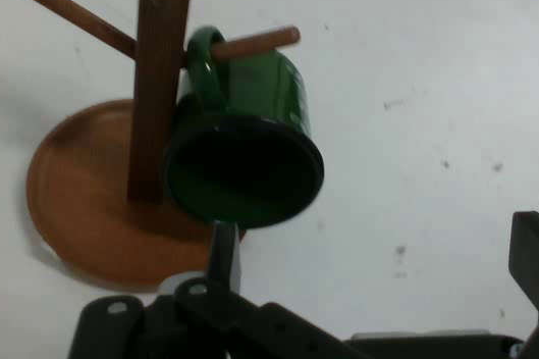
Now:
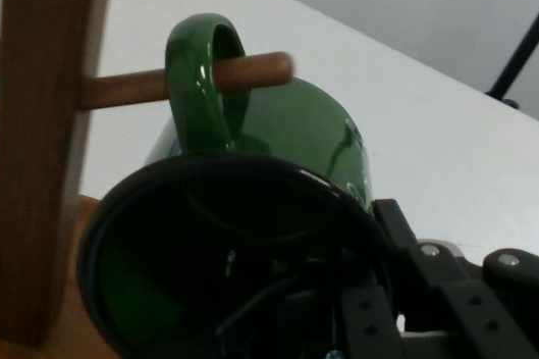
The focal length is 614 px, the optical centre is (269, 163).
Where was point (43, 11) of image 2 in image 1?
[163, 31]
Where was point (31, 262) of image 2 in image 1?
[155, 157]
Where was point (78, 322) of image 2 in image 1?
hidden
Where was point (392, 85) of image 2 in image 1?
out of view
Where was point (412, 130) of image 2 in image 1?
out of view
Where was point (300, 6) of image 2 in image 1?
out of view
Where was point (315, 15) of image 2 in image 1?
out of view
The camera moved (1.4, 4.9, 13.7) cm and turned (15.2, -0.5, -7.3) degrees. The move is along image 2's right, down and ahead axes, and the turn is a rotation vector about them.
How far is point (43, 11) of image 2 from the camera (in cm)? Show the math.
In image 1: (163, 31)
Lens distortion: small
With the camera's turn undone = (163, 31) rotated by (-15.2, 0.5, 7.3) degrees = (178, 184)
Disparity in y = 184 − 11 = 173 px
Pixels from centre = 184 − 163 = 21 px
Depth = (focal length × move down − pixels from centre × move ahead) / disparity = (614 × 4.9 − 21 × 13.7) / 173 = (3008.6 − 287.7) / 173 = 2720.9 / 173 = 15.7 cm
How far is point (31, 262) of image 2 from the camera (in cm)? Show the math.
In image 1: (155, 157)
Lens distortion: small
With the camera's turn undone = (155, 157) rotated by (-15.2, 0.5, 7.3) degrees = (148, 308)
Disparity in x = 148 − 31 = 117 px
Pixels from centre = 148 − 269 = -121 px
Depth = (focal length × move right − pixels from centre × move ahead) / disparity = (614 × 1.4 − (-121) × 13.7) / 117 = (859.6 − (-1657.7)) / 117 = 2517.3 / 117 = 21.5 cm
